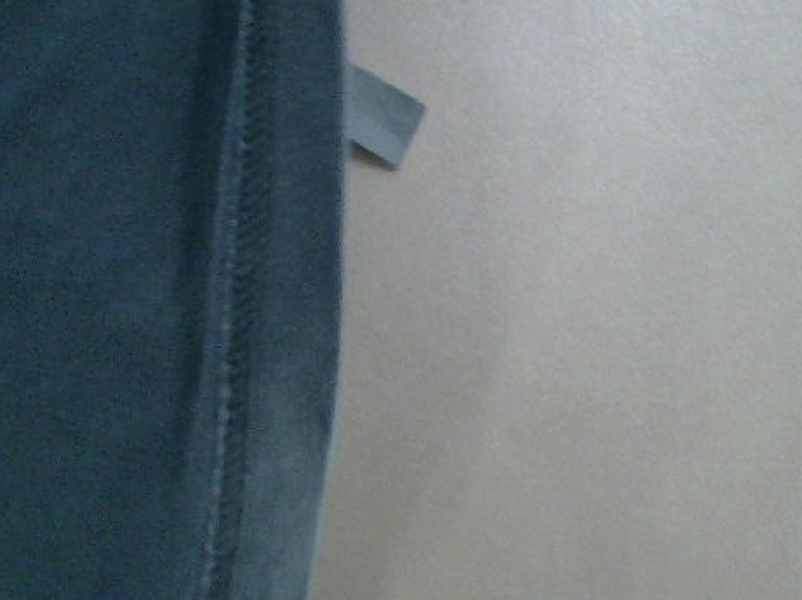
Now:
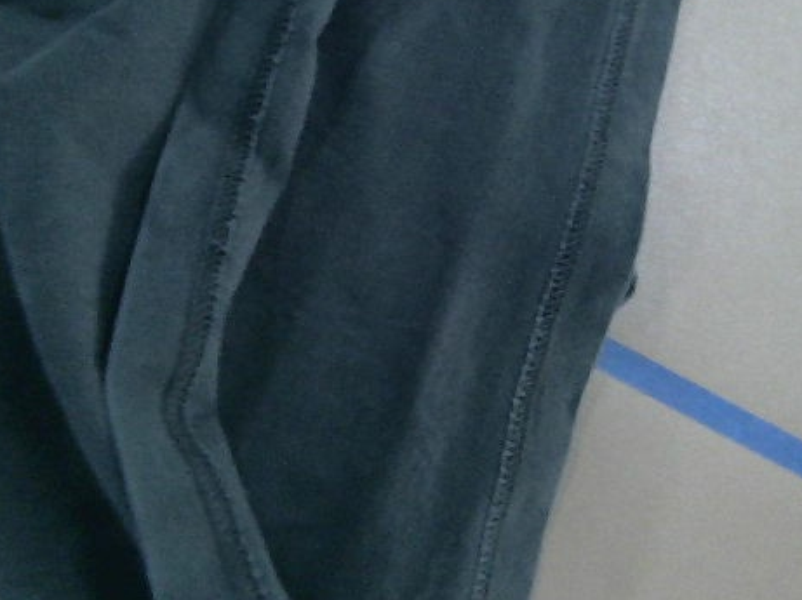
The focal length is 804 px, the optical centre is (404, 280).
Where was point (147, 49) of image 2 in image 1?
out of view
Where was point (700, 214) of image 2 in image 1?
out of view
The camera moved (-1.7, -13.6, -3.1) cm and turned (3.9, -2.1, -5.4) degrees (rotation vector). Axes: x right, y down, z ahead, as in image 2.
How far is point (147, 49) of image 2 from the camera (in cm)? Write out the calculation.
In image 1: out of view, so can't triangulate
Depth by eye ≈ 21.8 cm
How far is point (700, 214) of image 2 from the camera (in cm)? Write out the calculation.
In image 1: out of view, so can't triangulate
Depth by eye ≈ 24.2 cm
